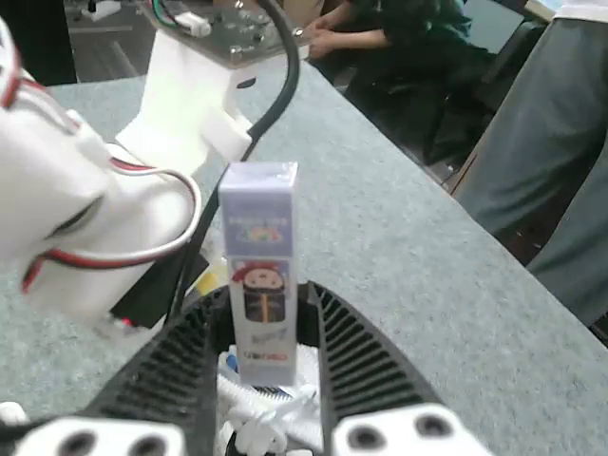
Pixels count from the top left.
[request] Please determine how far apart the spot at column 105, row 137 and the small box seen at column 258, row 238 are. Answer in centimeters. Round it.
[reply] ~44 cm.
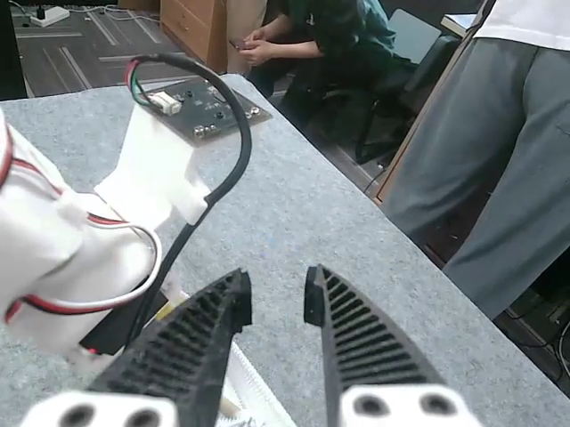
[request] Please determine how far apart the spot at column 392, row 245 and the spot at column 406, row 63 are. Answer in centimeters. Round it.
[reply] ~120 cm.
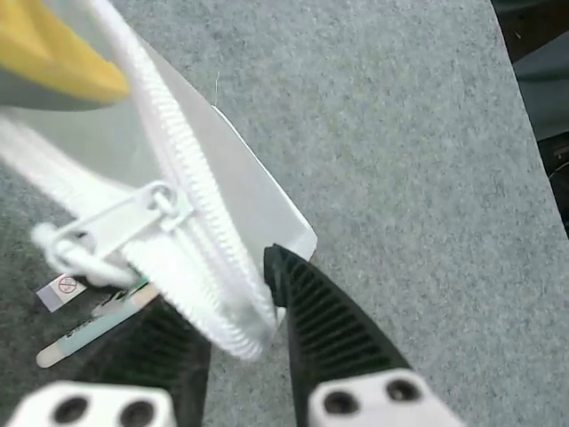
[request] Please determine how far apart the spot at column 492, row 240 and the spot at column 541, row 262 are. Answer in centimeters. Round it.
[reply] ~7 cm.
